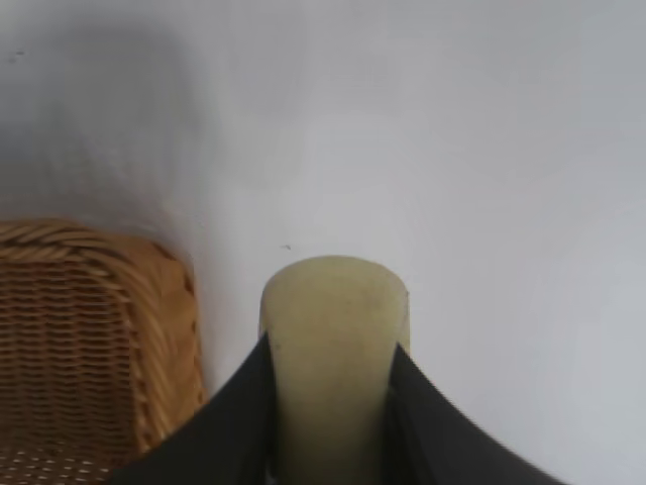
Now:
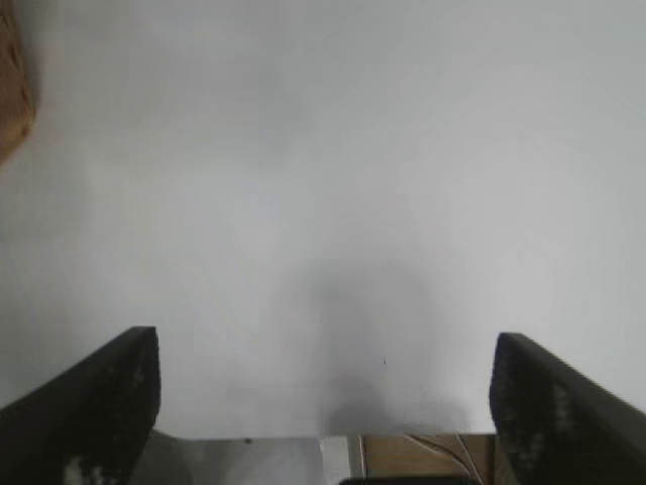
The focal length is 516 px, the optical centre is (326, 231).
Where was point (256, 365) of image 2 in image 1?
out of view
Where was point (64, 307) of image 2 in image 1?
out of view
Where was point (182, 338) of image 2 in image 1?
out of view
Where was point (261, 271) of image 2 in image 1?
out of view
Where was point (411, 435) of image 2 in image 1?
out of view
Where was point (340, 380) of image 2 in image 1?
out of view
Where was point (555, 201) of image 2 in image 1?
out of view
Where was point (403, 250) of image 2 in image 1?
out of view
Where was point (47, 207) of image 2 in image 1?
out of view
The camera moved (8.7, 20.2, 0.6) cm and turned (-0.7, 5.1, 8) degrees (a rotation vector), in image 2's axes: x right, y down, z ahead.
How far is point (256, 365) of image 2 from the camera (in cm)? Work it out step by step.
Same point in image 1: out of view, so can't triangulate
Depth by eye: about 32.3 cm
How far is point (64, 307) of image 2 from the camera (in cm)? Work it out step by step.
Same point in image 1: out of view, so can't triangulate
Depth by eye: about 32.3 cm
